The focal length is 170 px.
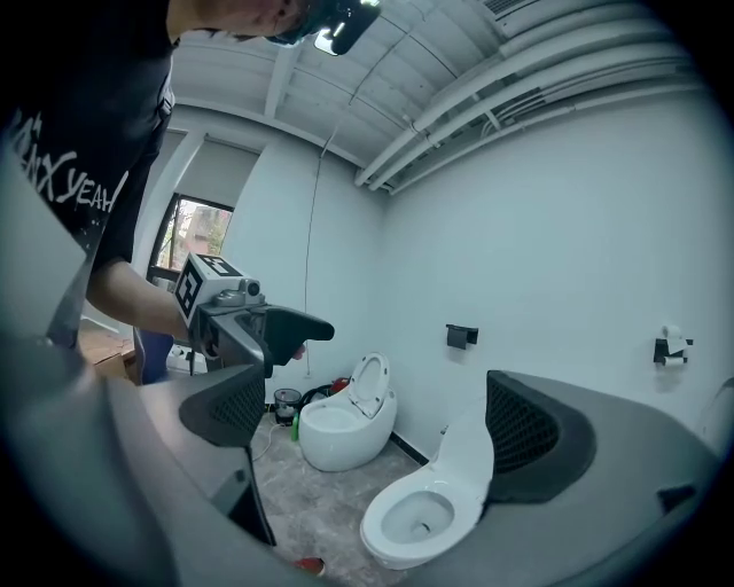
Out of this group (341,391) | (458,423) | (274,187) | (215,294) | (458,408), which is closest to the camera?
(215,294)

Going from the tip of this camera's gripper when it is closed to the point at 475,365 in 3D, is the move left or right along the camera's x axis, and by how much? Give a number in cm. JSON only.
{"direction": "right", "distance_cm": 64.3}

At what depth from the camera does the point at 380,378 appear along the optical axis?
105.4 centimetres

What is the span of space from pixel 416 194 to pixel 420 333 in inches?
55.29

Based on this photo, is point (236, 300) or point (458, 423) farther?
point (458, 423)

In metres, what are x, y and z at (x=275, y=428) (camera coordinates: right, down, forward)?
(-0.768, 1.155, 1.078)

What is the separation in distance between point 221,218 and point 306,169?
1.00 meters

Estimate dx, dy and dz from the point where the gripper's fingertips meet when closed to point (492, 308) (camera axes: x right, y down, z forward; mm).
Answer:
(732, 77, 788)

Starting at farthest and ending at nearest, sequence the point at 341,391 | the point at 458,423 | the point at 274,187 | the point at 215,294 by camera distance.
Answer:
the point at 274,187 → the point at 341,391 → the point at 458,423 → the point at 215,294

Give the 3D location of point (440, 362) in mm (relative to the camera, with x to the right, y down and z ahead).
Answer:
(494, 528, 1097)

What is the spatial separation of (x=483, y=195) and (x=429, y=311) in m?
0.97

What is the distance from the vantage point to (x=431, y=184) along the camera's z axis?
1.51 meters

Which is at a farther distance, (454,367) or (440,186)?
(440,186)

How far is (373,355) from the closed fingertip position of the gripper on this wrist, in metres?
1.21

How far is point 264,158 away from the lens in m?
1.30

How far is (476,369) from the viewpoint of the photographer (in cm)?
88.6

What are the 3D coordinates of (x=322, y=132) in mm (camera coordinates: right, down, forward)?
(-484, -1594, 1396)

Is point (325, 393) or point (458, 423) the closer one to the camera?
point (458, 423)

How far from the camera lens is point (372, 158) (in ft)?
5.75

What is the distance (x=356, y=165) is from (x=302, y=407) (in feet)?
8.72

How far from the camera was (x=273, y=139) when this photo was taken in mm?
1325

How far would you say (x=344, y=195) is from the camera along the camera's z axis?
1772 mm

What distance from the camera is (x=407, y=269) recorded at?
157.2 cm

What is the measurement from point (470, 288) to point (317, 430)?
1.27 m

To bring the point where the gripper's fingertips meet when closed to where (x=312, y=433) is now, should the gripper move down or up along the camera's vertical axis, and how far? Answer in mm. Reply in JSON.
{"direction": "down", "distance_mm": 783}

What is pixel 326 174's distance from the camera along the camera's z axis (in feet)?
5.43

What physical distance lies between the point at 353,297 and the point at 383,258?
0.56 meters
